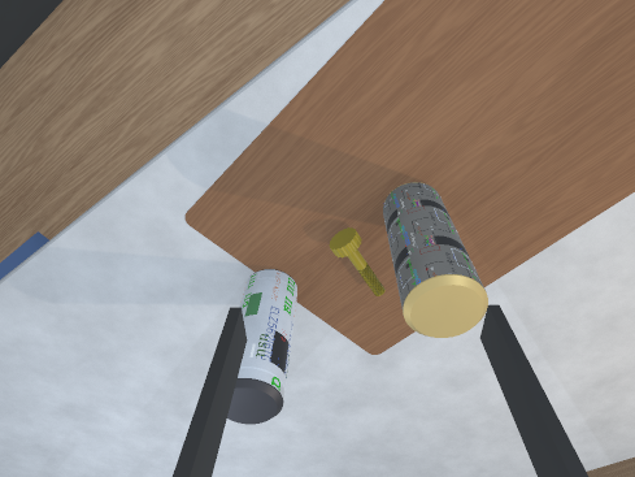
Give the depth of the bolt located at (348,247) relative to the camera.
(A) 34.5 centimetres
(B) 20.1 centimetres
=> (A) 34.5 centimetres
Along the viewing direction, how far away is point (485,295)?
(A) 11.9 centimetres
(B) 23.4 centimetres
=> (B) 23.4 centimetres
Measured from the camera, is the can located at (431,264) farther than point (40,24)?
(A) No
(B) Yes
=> (A) No
Okay, point (205,8) versus point (142,337): which one's closer to the camera?
(A) point (142,337)
(B) point (205,8)
=> (A) point (142,337)
distance camera point (27,322)
(A) 14.8 centimetres
(B) 80.1 centimetres
(C) 45.6 centimetres
(D) 25.9 centimetres
=> (C) 45.6 centimetres
What's the depth to point (477,165)?
(A) 3.5 centimetres
(B) 7.3 centimetres
(C) 32.5 centimetres
(D) 15.4 centimetres
=> (C) 32.5 centimetres
